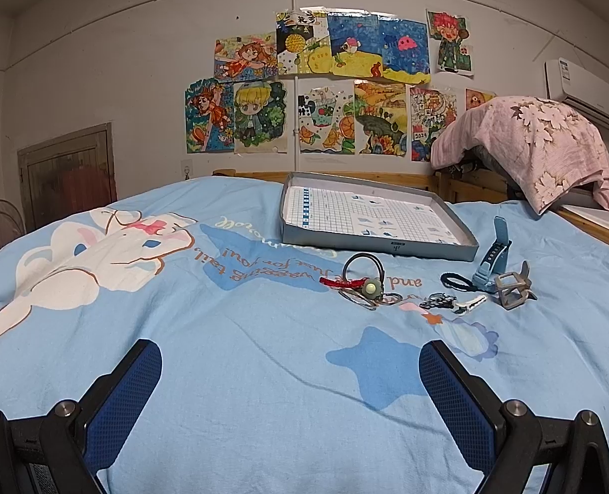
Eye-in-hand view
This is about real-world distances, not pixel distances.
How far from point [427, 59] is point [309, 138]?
The 3D distance between point [309, 138] and point [427, 59] comes to 76 centimeters.
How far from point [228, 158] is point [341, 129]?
The 3D distance between point [341, 129] and point [228, 158] comes to 57 centimeters.
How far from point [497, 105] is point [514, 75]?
The 3D distance between point [514, 75] and point [497, 105] comes to 86 centimeters.
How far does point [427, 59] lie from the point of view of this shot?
Looking through the camera, point [427, 59] is about 126 centimeters away.
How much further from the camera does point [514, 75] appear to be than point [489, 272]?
From the viewpoint, point [514, 75] is farther than point [489, 272] by approximately 87 centimeters.
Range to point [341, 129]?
From where the picture was taken, point [341, 129] is about 139 centimeters away.
